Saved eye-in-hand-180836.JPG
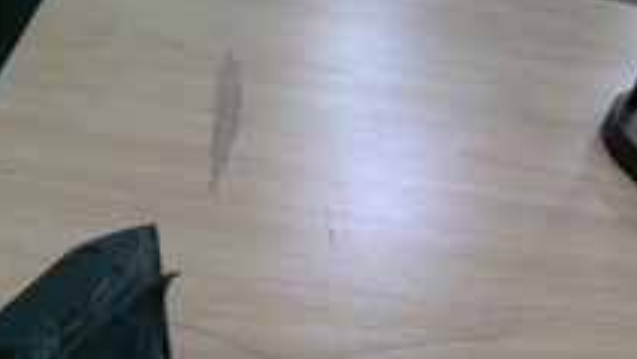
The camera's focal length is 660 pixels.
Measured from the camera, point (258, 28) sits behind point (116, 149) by 0.10 m.
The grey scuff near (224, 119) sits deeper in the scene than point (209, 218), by 0.04 m.
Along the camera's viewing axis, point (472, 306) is 0.18 m out.
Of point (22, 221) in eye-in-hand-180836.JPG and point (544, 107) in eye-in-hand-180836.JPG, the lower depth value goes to point (22, 221) in eye-in-hand-180836.JPG.
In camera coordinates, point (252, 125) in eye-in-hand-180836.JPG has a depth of 0.23 m.
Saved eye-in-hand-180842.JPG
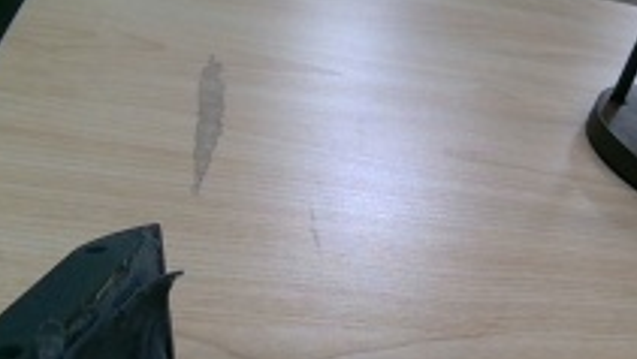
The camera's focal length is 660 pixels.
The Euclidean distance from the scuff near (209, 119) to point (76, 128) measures 0.04 m.
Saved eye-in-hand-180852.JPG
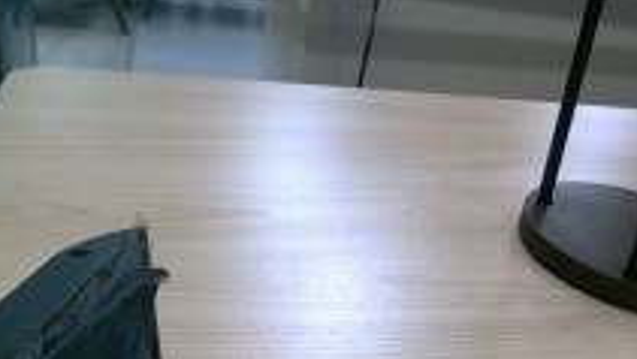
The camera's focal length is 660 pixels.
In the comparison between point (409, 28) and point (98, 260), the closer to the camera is point (98, 260).
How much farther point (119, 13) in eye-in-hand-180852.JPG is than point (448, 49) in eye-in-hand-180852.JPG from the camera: 1.55 m.
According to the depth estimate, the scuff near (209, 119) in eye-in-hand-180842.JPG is 0.23 m from the camera.
